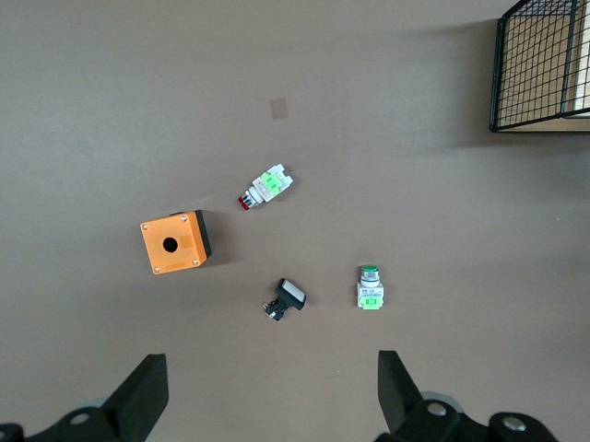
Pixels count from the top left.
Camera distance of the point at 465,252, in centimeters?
Depth: 55.7cm.
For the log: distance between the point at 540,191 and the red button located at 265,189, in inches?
I'd say 16.4in.
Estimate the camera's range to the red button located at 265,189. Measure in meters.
Around 0.527m.
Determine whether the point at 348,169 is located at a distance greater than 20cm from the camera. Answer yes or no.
Yes
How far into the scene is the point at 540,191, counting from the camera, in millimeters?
It's roughly 538mm from the lens.
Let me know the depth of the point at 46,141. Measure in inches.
It's 21.6in away.
